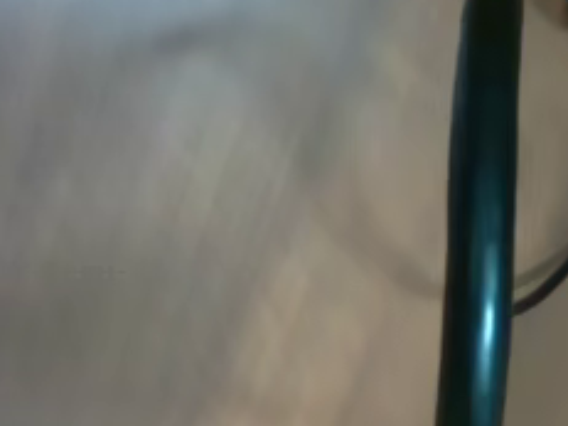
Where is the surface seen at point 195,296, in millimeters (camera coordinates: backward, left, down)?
(-293, 29, 30)

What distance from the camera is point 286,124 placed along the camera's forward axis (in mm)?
286

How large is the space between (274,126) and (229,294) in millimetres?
62

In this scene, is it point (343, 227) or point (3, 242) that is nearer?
point (3, 242)

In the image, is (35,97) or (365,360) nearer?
(35,97)

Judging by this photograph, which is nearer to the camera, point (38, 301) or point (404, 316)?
point (38, 301)

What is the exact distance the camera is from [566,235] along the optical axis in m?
0.328

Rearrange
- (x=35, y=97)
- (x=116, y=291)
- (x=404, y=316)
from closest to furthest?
(x=35, y=97), (x=116, y=291), (x=404, y=316)

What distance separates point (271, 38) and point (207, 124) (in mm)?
36

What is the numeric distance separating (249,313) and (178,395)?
0.126ft

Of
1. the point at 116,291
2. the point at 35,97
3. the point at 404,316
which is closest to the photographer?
the point at 35,97

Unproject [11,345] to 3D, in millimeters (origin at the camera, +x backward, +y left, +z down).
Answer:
(-282, 86, 44)

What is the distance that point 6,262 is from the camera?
275mm

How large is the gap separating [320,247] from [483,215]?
226 mm

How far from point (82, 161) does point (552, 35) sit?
177 mm

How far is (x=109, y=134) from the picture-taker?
0.273 metres

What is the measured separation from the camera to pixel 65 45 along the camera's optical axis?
26.4 centimetres

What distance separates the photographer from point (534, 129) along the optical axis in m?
0.312

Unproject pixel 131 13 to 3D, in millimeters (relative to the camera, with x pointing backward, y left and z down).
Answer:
(-266, 45, -61)

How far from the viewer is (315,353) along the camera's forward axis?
311mm

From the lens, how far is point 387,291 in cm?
31.2

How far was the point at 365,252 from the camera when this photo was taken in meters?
0.306
